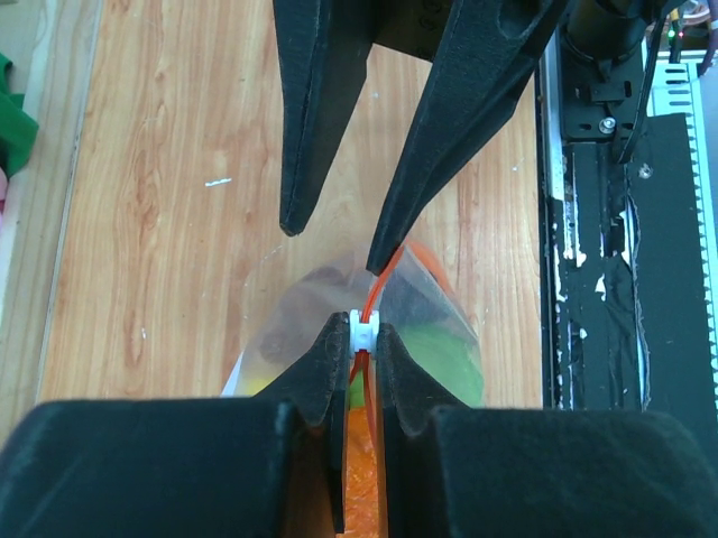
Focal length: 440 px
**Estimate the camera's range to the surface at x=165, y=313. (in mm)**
About 400mm

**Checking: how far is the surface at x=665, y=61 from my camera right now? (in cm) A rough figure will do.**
About 39cm

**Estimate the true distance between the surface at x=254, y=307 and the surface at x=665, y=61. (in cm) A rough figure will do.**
About 43cm

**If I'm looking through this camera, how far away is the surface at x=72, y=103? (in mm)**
About 429mm

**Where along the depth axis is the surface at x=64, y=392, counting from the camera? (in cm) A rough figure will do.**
About 40cm

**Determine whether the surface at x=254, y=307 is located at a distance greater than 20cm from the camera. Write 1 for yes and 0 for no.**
1

